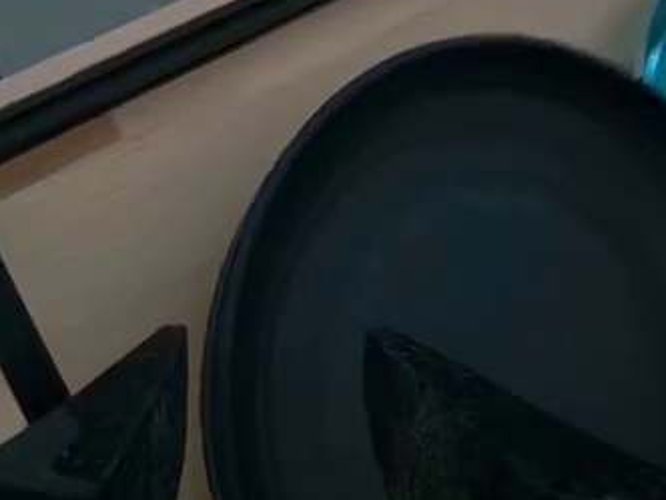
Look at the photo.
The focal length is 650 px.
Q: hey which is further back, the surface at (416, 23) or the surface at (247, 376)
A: The surface at (416, 23).
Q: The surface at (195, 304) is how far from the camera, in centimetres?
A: Approx. 33.6 cm.
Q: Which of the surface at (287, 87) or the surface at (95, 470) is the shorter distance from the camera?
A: The surface at (95, 470).
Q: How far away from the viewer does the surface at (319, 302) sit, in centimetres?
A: Approx. 16.9 cm.
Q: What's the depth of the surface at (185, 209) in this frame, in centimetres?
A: Approx. 34.5 cm.
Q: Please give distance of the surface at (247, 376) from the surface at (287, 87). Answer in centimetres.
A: Approx. 26.6 cm.
